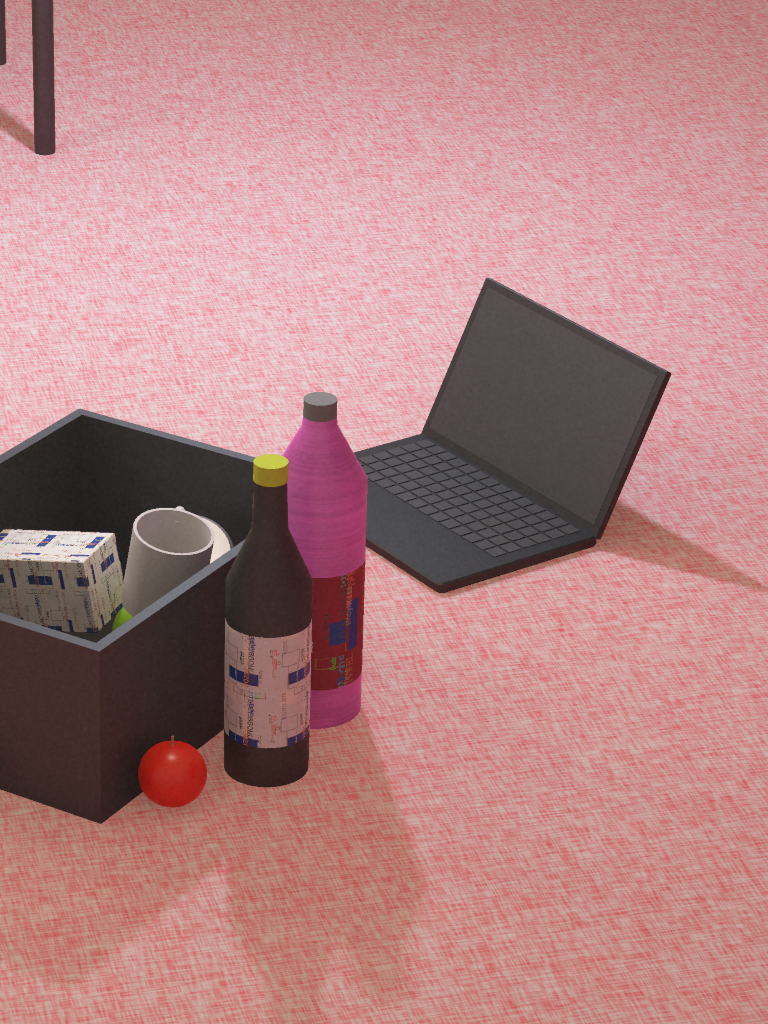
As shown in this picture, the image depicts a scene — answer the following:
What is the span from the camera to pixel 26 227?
13.526ft

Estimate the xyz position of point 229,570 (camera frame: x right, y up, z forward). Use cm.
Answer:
(-13.5, -5.1, 287.0)

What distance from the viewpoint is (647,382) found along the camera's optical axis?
334.4 centimetres

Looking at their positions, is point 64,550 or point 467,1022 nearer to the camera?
point 467,1022

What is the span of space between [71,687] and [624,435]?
78.1cm

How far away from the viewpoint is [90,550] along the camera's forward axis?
3036 millimetres

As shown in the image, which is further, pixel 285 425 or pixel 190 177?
pixel 190 177

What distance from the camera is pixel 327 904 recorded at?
2748mm

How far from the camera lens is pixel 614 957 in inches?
105.86

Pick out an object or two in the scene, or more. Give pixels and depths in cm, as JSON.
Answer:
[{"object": "box", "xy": [60, 578], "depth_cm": 303.1}]

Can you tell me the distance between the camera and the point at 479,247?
410.6 centimetres

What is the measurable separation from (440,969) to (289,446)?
521mm

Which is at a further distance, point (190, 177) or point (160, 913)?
point (190, 177)

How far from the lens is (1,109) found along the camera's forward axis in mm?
4520

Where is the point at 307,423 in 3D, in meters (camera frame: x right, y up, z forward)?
(-0.068, 0.078, 2.913)

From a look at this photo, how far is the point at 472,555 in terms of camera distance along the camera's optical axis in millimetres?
3311

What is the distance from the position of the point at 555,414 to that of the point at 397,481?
0.18 meters

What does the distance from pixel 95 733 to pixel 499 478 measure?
788 mm
